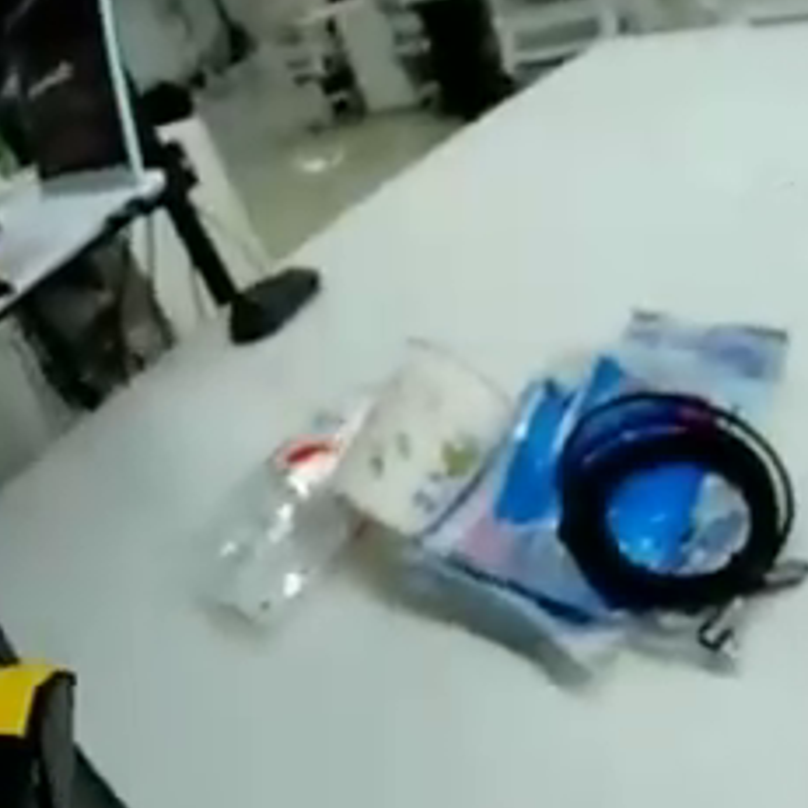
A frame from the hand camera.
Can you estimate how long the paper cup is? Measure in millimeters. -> 83
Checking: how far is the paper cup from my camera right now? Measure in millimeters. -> 343
